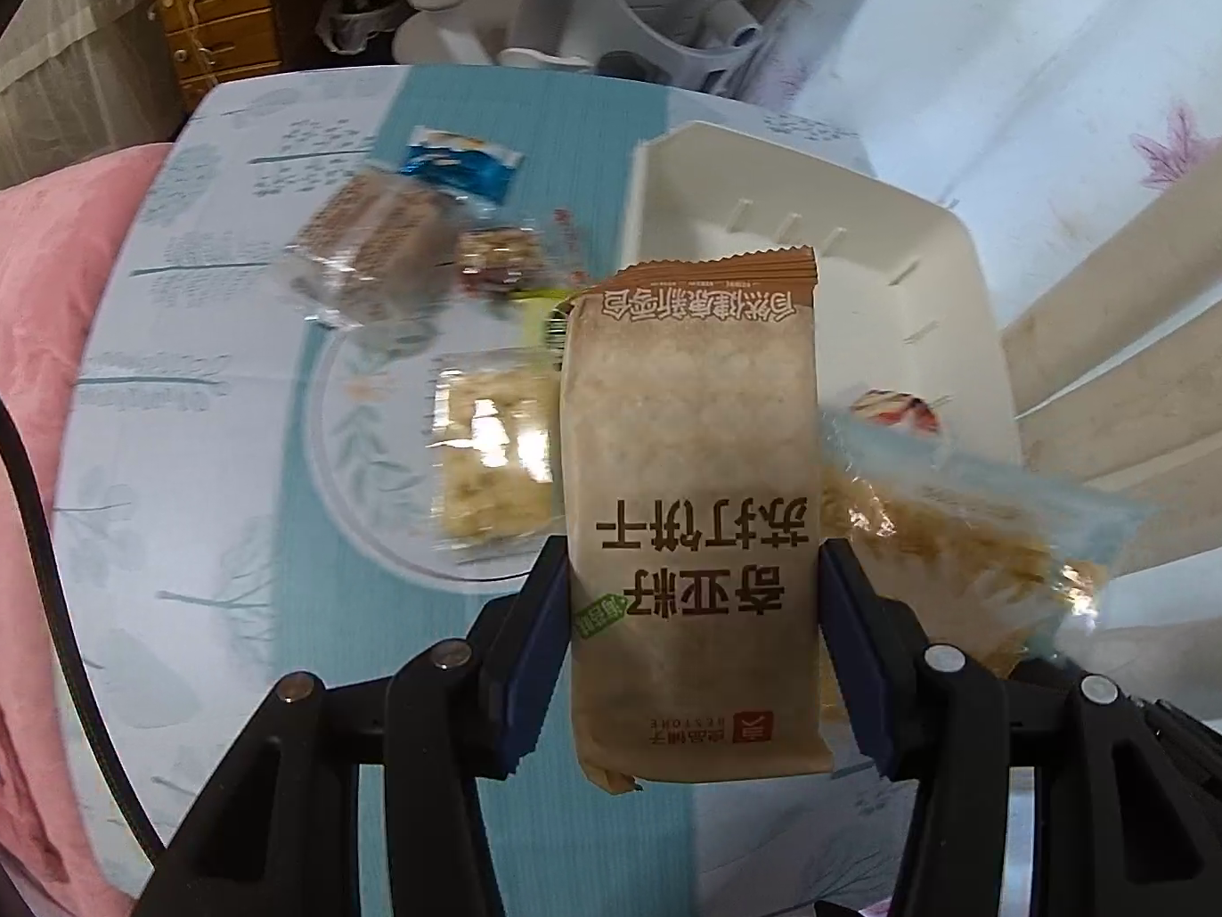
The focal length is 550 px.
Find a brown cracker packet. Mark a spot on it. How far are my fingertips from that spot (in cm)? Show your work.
Where the fingertips would meet: at (690, 557), depth ≈ 13.1 cm
Brown cracker packet: at (691, 378), depth ≈ 11.6 cm
Forward = object depth − fingertip depth = 11.6 − 13.1 = -1.5 cm
Right of the fingertips ≈ 0.0 cm
Down from the fingertips ≈ -4.2 cm
Total distance = √(forward² + right² + down²) = √((-1.5)² + 0.0² + (-4.2)²) = 4.5 cm
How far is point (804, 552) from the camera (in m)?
0.11
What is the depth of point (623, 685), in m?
0.10
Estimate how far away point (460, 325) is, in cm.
30.1
